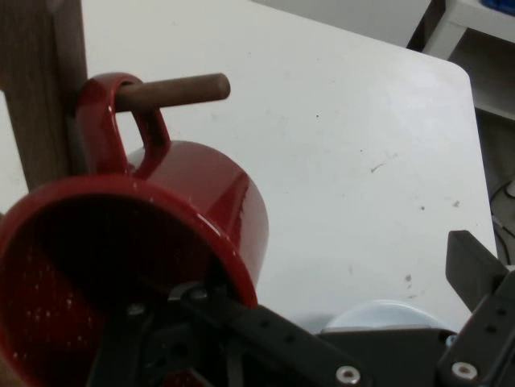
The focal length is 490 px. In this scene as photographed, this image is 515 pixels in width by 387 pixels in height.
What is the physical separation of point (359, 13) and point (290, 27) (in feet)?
1.541

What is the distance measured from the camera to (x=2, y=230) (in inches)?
6.08

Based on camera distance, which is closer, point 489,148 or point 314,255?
point 314,255

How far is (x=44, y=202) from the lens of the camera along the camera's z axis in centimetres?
15.1

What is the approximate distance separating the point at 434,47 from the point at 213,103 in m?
0.778

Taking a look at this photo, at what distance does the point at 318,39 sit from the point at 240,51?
5.07 inches

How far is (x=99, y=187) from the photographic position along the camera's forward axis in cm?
14.8

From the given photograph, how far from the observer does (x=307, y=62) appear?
66.8 cm

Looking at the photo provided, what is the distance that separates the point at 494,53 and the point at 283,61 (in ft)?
3.355

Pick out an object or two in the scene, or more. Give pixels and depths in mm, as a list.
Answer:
- wooden peg (174, 91): 167 mm

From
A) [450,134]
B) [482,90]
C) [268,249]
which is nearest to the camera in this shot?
[268,249]

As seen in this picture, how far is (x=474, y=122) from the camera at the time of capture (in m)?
0.673

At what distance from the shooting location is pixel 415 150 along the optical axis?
612 millimetres

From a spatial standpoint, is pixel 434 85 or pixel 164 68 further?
pixel 434 85

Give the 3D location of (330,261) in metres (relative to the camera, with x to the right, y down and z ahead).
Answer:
(0.072, 0.068, 0.482)

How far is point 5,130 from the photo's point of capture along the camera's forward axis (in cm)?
48.2

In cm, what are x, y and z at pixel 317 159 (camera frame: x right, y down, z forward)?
(6.9, -3.9, 56.2)

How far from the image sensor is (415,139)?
623 millimetres
